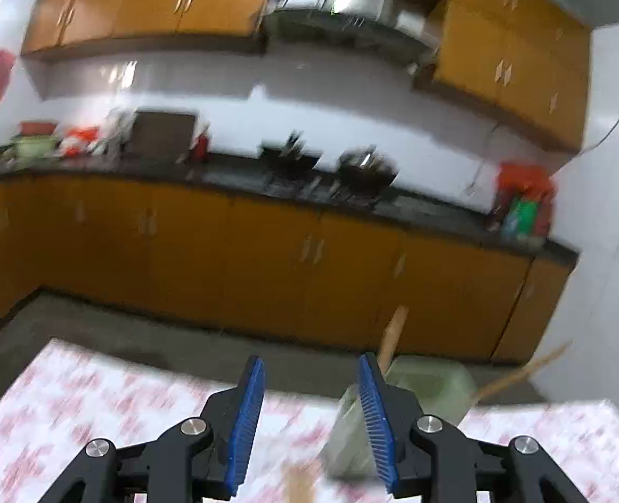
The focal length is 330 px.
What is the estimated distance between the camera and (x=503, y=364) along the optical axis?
5.644 feet

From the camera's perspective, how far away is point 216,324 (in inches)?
60.35

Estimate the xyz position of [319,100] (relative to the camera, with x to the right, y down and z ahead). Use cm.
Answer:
(5.5, -87.0, 174.9)

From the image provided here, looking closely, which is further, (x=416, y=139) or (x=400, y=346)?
(x=416, y=139)

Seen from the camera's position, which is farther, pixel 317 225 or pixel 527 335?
pixel 527 335

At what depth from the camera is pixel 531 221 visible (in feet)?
5.714

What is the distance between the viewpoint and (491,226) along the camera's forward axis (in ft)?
6.114

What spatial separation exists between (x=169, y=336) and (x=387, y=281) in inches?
42.54

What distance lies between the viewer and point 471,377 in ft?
5.177

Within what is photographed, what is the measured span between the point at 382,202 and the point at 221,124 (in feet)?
3.315

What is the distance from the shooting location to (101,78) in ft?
5.308

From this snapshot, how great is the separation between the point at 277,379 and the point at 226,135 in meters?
1.352

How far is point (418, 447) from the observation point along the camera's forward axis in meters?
0.069

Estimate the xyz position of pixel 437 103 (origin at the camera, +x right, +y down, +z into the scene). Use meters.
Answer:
(0.774, -0.919, 1.761)

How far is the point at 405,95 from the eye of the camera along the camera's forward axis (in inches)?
68.83

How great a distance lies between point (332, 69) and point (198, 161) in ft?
3.062

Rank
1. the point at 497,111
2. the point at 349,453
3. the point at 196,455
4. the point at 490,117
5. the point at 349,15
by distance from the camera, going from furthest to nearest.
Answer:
the point at 490,117 > the point at 497,111 > the point at 349,15 > the point at 349,453 > the point at 196,455

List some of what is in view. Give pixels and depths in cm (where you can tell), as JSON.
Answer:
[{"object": "pale green perforated utensil holder", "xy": [425, 398]}, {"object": "floral tablecloth", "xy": [73, 414], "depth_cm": 29.2}]
